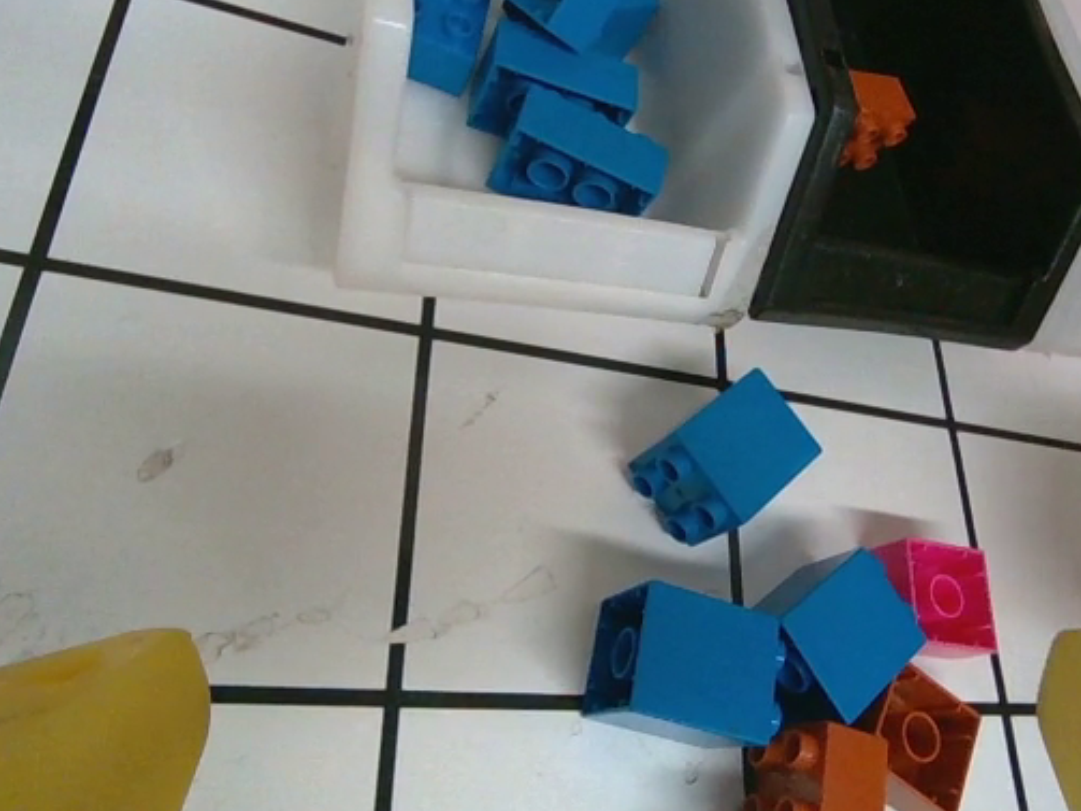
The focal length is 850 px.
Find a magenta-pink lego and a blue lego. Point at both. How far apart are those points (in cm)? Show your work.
Magenta-pink lego: at (940, 577), depth ≈ 26.2 cm
Blue lego: at (744, 448), depth ≈ 24.0 cm
Offset across the image ≈ 7.7 cm
Depth offset = 26.2 - 24.0 = 2.2 cm
Distance = √(offset across the image² + depth offset²) = √(7.7² + 2.2²) = 8.0 cm
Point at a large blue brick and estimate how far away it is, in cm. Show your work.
Position in the image: (686, 663)
Opposite edges: (594, 645), (773, 681)
Span in the image = √((773 - 594)² + (681 - 645)²) = 183 px
True span ≈ 4.8 cm
Distance = focal length · true span / span in the image = 850 · 4.8 / 183 = 22.3 cm
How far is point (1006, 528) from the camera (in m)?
0.312
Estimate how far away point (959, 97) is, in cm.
33.3
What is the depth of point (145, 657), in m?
0.084
